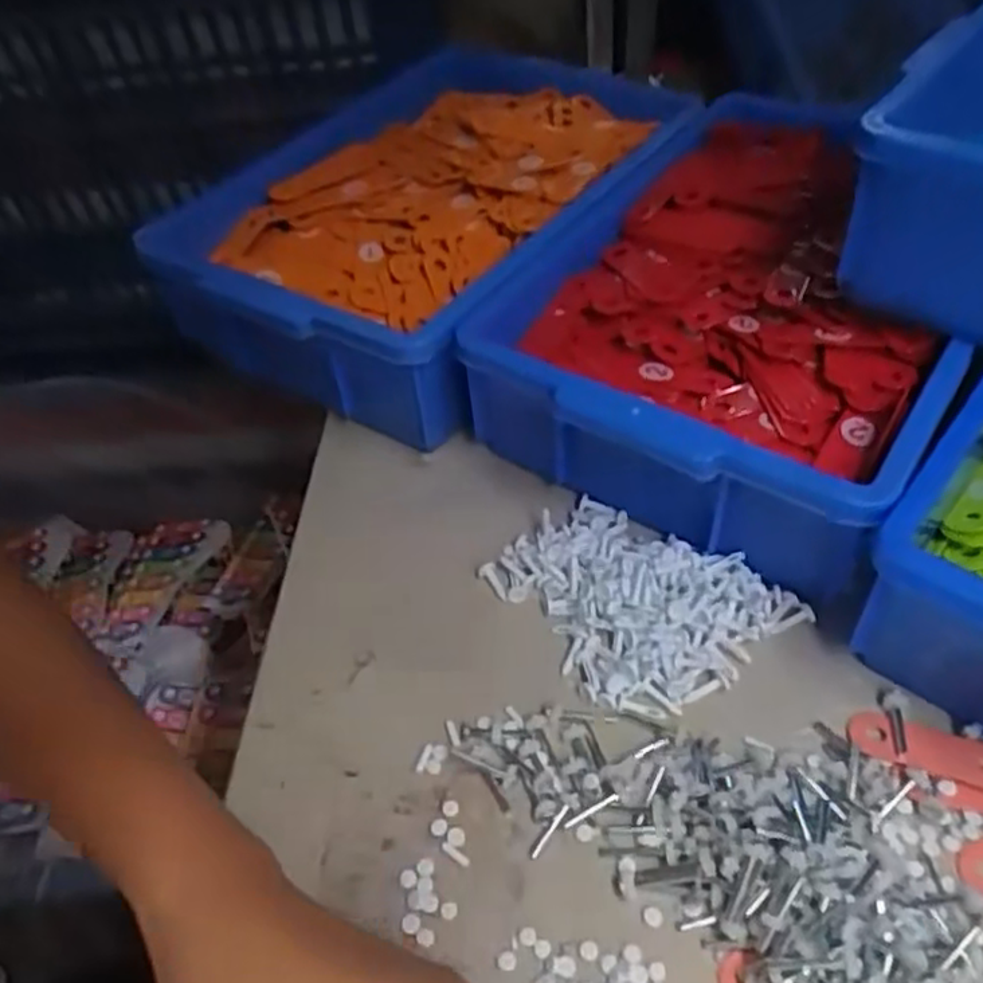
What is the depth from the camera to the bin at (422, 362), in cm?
62.1
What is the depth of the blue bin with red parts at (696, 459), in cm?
52.0
